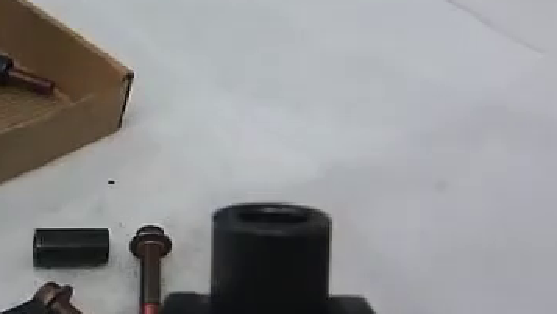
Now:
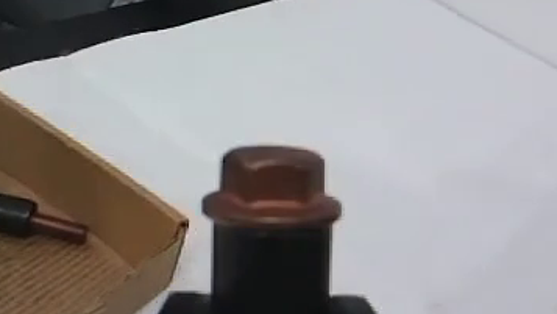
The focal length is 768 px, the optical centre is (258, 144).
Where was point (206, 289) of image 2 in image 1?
[147, 136]
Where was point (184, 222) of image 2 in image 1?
[130, 75]
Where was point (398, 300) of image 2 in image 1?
[305, 159]
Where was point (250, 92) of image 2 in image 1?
[207, 14]
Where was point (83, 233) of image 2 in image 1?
[50, 87]
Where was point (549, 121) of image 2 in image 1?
[469, 59]
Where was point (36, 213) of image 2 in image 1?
[12, 67]
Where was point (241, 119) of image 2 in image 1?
[195, 31]
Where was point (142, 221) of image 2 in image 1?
[97, 75]
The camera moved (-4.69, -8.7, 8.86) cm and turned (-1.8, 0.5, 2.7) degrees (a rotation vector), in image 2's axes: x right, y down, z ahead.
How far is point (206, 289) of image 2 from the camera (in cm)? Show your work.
Match in image 1: (147, 136)
Lens distortion: small
With the camera's turn undone = (147, 136) rotated by (1.8, -0.5, -2.7) degrees = (139, 117)
Parallax in y = 117 - 289 = -172 px
Pixels from centre = 117 - 144 = -27 px
Depth = (focal length * move down - pixels from centre * move ahead) / parallax = (768 * (-8.7) - (-27) * 8.86) / (-172) = (-6681.6 - (-239.22)) / (-172) = -6442.38 / (-172) = 37.5 cm
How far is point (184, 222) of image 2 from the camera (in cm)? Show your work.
Match in image 1: (130, 75)
Lens distortion: small
With the camera's turn undone = (130, 75) rotated by (1.8, -0.5, -2.7) degrees = (119, 57)
Parallax in y = 57 - 222 = -165 px
Pixels from centre = 57 - 144 = -87 px
Depth = (focal length * move down - pixels from centre * move ahead) / parallax = (768 * (-8.7) - (-87) * 8.86) / (-165) = (-6681.6 - (-770.82)) / (-165) = -5910.78 / (-165) = 35.8 cm
